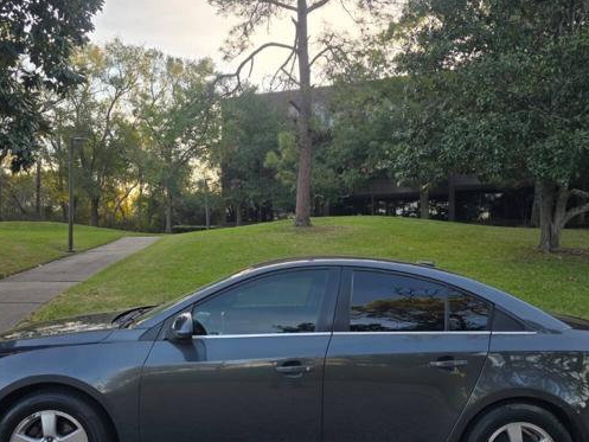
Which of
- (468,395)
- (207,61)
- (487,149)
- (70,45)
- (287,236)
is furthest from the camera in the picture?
(207,61)

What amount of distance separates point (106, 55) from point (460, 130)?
48321 mm

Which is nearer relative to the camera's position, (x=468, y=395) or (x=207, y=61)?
(x=468, y=395)

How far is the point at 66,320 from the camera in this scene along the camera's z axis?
4199 mm

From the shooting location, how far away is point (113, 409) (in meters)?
3.32

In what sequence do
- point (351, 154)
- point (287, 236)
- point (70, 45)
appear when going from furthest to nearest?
1. point (351, 154)
2. point (287, 236)
3. point (70, 45)

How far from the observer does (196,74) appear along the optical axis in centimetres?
4856

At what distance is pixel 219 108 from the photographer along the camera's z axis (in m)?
21.1

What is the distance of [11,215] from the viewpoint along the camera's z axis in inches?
2171

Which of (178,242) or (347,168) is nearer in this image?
(178,242)

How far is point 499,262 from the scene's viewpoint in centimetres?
1277

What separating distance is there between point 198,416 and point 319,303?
1.03 meters

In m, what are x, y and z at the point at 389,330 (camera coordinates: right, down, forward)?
(0.60, 0.70, 3.45)

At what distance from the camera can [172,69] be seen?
178 feet

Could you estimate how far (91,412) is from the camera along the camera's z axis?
3.32 m

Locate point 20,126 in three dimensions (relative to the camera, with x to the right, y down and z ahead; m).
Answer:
(-4.06, -1.40, 8.19)

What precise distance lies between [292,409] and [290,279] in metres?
0.86

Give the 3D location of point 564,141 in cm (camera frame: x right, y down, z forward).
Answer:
(495, -145, 1006)

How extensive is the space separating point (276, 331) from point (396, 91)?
19.1 m

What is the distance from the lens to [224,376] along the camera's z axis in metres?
3.32

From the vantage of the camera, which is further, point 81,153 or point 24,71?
point 81,153

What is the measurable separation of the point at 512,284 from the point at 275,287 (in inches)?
318

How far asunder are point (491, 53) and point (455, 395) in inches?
386
